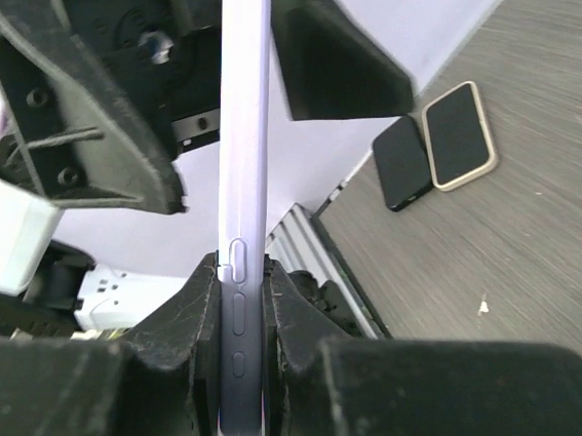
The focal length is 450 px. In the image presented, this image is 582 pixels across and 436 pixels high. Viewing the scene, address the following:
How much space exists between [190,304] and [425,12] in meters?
0.733

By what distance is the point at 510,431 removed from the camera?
0.104ft

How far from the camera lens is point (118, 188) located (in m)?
0.139

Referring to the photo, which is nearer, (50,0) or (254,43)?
(254,43)

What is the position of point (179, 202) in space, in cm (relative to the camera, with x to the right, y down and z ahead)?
(-3.0, -0.4, 11.6)

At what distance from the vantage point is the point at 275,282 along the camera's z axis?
4.49 inches

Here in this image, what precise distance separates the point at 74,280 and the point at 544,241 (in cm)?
47.6

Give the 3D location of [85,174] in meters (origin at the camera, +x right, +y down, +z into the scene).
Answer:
(-0.076, -0.016, 0.158)

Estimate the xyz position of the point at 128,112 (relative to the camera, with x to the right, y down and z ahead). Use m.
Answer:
(-0.046, -0.030, 0.121)

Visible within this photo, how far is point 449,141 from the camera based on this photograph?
57.6cm

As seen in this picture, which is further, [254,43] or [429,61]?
[429,61]

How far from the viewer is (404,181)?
603mm

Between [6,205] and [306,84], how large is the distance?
25.9 cm

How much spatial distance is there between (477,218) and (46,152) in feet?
1.516

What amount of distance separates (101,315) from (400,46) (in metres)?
0.596

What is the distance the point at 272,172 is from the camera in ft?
2.560

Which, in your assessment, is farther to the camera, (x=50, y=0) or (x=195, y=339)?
(x=50, y=0)

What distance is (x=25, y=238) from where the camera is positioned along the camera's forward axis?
352mm

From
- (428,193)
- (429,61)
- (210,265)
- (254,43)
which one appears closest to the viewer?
(254,43)

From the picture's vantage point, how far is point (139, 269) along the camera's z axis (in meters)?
0.799

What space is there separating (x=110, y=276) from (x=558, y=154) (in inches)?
19.08

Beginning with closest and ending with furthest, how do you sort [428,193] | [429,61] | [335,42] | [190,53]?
[335,42] → [190,53] → [428,193] → [429,61]

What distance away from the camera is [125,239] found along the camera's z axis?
2.494 feet
